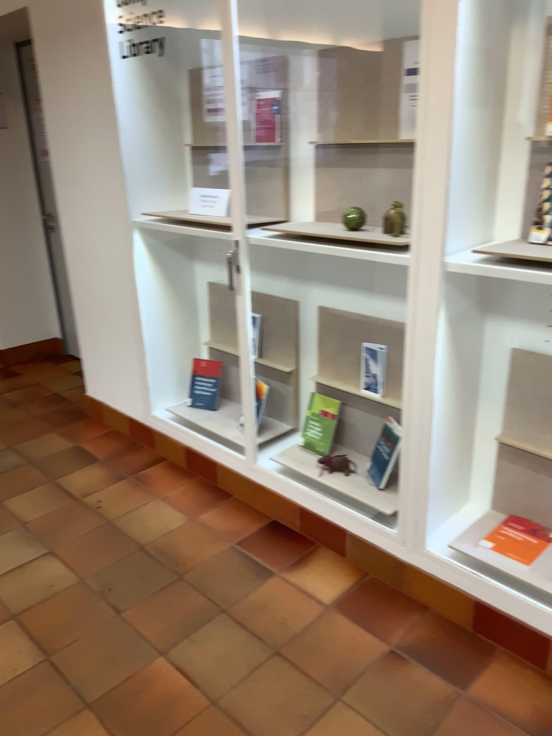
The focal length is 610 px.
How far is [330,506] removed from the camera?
7.69 ft

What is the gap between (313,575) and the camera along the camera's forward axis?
2.20 metres

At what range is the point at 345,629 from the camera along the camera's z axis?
6.38ft

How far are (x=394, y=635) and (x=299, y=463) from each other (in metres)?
0.81

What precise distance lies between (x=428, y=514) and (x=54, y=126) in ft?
8.03

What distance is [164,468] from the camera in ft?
9.57

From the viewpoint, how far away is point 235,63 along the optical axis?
7.94ft

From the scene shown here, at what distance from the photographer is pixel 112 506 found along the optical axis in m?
2.64

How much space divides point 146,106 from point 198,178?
0.41 metres

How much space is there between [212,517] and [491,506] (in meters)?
1.11

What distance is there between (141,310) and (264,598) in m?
1.47

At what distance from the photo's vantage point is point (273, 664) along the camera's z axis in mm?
1825

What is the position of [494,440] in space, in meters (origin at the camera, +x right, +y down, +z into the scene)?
(0.75, 0.27, 2.09)

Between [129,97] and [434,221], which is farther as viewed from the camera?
[129,97]

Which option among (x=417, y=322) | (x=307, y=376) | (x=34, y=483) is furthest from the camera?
(x=34, y=483)

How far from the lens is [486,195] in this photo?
5.85 feet

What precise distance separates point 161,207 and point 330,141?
1036 mm

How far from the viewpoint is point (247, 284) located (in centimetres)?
233

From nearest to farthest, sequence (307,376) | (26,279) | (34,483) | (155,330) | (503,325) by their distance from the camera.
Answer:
(503,325) → (307,376) → (34,483) → (155,330) → (26,279)

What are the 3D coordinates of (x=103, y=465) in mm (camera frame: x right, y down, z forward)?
(-833, 514, 2969)

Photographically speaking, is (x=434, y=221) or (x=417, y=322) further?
(x=417, y=322)

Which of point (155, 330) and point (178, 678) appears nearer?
point (178, 678)

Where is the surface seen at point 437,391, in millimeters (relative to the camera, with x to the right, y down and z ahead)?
(524, 101, 1975)
